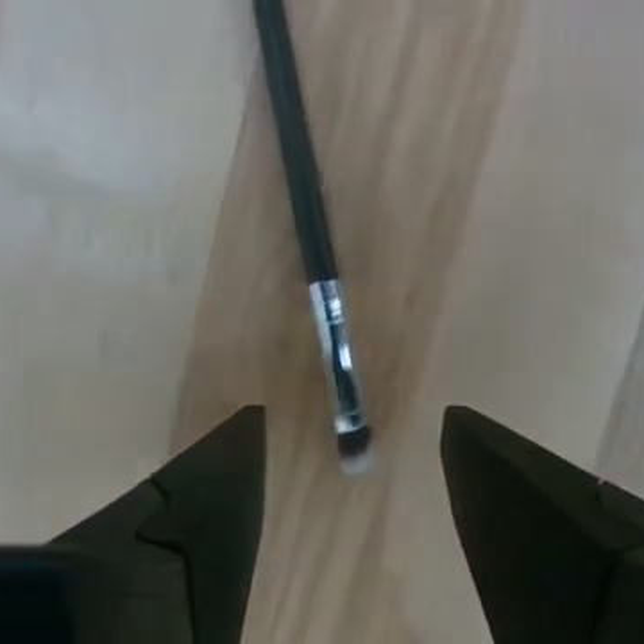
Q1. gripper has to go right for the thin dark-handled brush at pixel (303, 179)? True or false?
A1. False

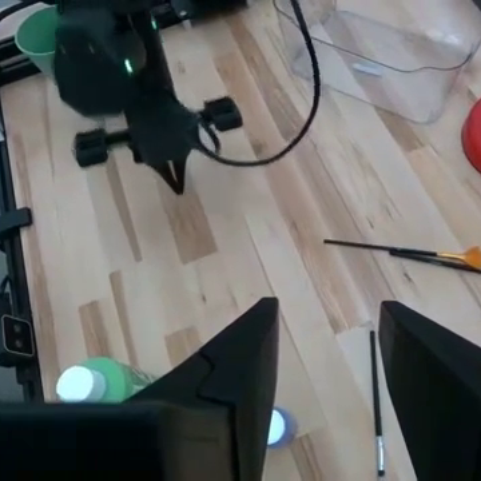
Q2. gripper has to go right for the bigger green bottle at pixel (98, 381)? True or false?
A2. False

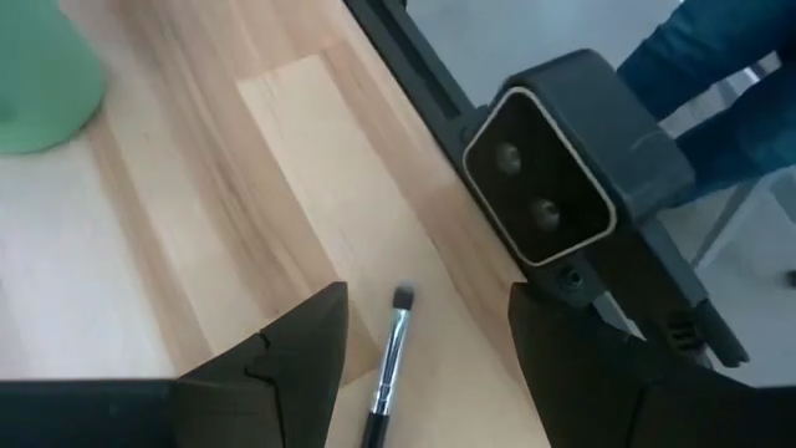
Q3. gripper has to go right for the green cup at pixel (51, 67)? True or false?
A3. False

